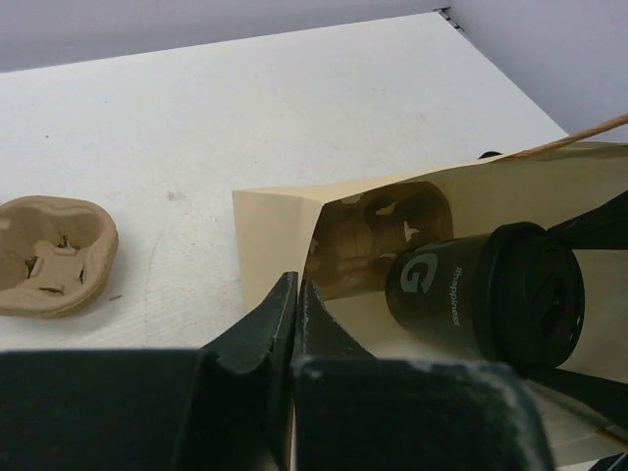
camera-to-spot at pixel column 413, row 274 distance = 0.258 metres
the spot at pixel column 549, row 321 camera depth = 0.204 metres
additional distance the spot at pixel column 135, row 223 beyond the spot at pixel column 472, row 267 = 0.202 metres
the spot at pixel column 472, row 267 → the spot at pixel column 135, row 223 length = 0.341 metres
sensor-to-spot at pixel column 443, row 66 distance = 0.670 metres
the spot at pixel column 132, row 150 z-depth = 0.456 metres
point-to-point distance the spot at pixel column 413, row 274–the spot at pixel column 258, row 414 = 0.220 metres
